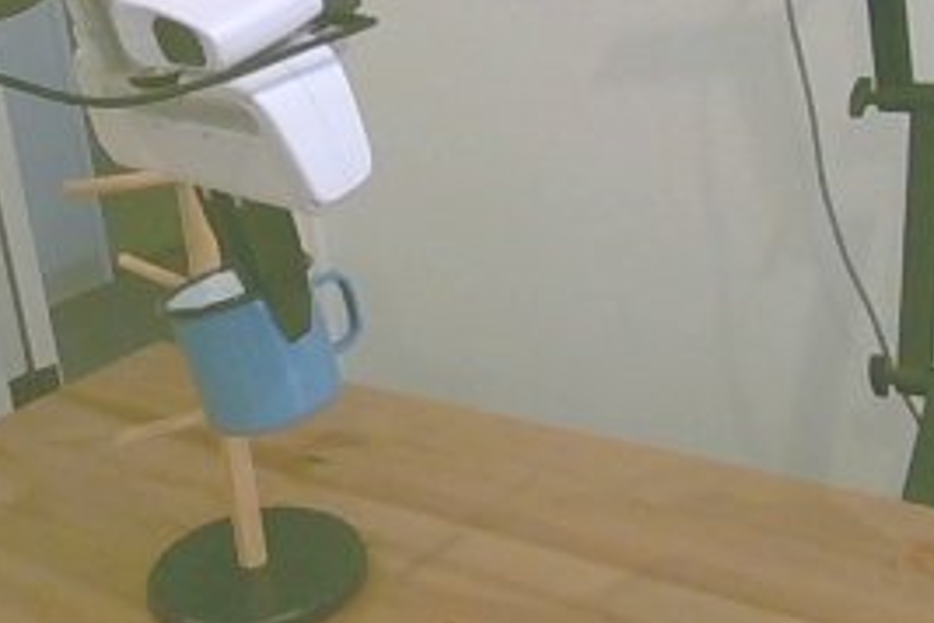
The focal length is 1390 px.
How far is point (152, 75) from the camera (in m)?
0.67
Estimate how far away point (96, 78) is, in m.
0.74
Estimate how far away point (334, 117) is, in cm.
62.5
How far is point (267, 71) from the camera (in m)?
0.61
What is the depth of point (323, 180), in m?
0.62
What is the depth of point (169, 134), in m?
0.71
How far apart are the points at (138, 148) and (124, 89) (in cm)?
3.6
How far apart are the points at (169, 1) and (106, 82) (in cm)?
13.0
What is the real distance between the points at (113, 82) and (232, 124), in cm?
10.8
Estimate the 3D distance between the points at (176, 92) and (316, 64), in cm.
9.5
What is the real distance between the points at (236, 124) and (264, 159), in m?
0.02
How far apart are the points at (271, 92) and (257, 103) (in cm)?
0.9
